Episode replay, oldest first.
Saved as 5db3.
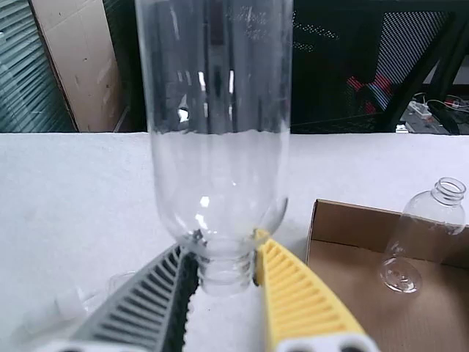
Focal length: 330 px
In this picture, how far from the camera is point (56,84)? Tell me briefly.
Estimated at 1157 mm.
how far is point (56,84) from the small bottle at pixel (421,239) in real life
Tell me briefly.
About 1237 mm.
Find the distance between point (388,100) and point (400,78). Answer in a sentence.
I'd say 56 mm.
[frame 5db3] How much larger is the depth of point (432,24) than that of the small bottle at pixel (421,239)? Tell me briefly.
289 mm farther.
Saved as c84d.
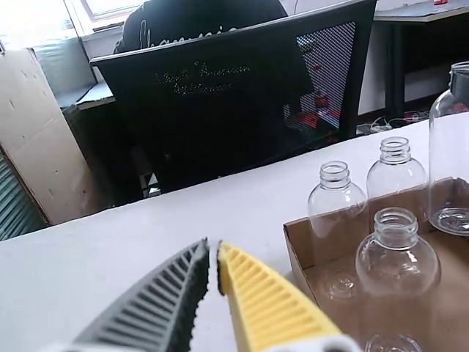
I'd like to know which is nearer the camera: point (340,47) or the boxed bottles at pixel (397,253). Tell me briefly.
The boxed bottles at pixel (397,253).
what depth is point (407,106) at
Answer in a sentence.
Its depth is about 2466 mm.
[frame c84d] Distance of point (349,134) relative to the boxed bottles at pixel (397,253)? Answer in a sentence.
I'd say 665 mm.
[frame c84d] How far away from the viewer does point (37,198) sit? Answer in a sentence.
It's about 1275 mm away.
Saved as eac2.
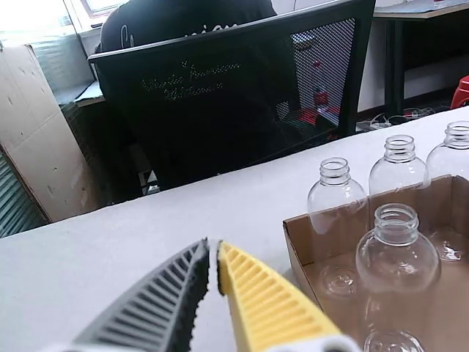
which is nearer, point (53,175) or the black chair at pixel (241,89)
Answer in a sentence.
That would be the black chair at pixel (241,89).
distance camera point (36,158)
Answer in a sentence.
That's 1341 mm.
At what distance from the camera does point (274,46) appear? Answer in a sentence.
The depth is 613 mm.
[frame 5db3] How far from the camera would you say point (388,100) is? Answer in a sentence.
It's 704 mm away.
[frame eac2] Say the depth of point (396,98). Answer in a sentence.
I'd estimate 2398 mm.
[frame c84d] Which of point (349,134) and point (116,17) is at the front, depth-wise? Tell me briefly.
Closer: point (349,134)
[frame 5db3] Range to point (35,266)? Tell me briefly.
327 mm, roughly.
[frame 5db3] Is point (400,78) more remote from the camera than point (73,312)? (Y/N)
Y
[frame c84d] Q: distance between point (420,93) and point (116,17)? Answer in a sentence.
I get 2288 mm.
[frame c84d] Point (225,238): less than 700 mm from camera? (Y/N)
Y
